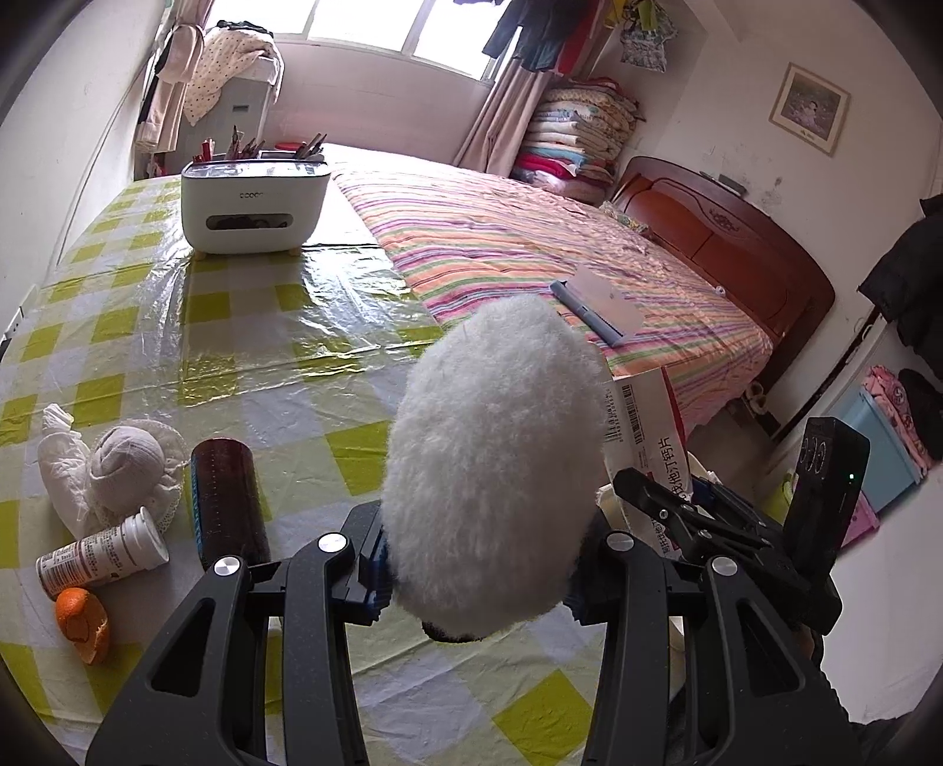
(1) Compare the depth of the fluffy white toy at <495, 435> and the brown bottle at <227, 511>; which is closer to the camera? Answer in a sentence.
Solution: Between the fluffy white toy at <495, 435> and the brown bottle at <227, 511>, the one that comes first in depth is the fluffy white toy.
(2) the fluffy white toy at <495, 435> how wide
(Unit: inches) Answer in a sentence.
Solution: The span of the fluffy white toy at <495, 435> from edge to edge is 2 inches.
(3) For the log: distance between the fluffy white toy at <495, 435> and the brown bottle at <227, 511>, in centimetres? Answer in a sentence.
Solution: From the fluffy white toy at <495, 435> to the brown bottle at <227, 511> it is 16 centimetres.
